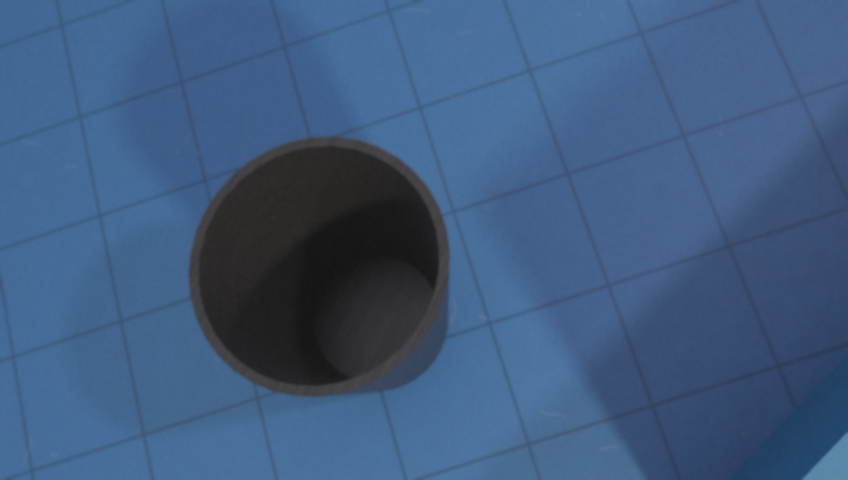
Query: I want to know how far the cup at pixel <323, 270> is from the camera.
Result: about 0.351 m
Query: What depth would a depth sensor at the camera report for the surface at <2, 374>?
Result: about 0.372 m
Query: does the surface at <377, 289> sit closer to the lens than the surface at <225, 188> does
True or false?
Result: false
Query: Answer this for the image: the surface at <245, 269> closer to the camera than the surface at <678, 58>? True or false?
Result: true
